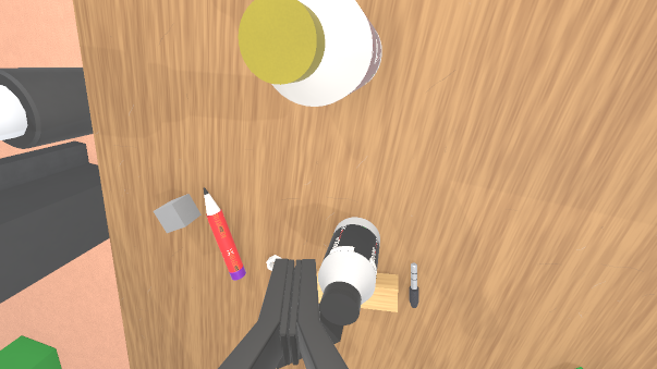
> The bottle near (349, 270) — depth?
9.2 inches
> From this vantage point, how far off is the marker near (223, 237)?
13.0 inches
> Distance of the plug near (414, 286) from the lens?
12.2 inches
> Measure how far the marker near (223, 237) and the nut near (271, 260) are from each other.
2.3 inches
